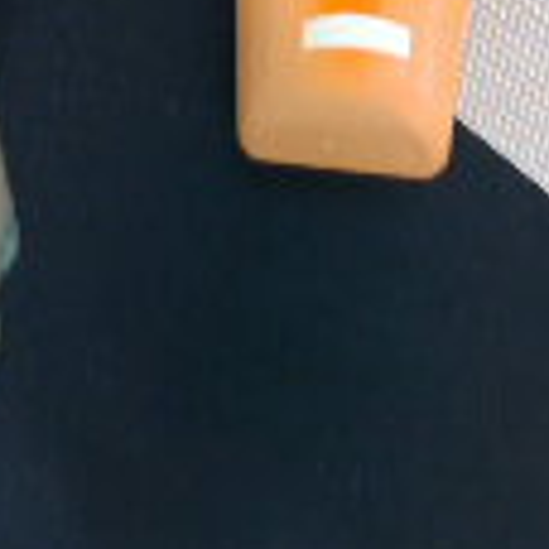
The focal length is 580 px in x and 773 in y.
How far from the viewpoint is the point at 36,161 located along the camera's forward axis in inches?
5.72

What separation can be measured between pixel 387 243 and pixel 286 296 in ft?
0.09

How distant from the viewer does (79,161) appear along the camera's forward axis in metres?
0.14

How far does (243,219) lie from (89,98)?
43 millimetres

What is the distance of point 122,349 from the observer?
0.524ft

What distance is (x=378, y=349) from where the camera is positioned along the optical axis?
16.1 centimetres

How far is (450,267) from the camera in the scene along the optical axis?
15.4 cm

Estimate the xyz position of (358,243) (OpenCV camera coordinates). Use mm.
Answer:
(22, -6, 152)

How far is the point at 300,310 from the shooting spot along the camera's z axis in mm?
157

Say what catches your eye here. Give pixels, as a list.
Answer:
- loaf [349,69]

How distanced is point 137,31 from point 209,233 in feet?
0.13

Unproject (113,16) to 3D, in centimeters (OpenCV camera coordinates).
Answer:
(-3.7, -4.5, 13.7)

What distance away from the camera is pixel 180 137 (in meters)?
0.14

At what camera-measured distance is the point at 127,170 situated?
0.479ft

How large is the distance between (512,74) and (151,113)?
0.09m
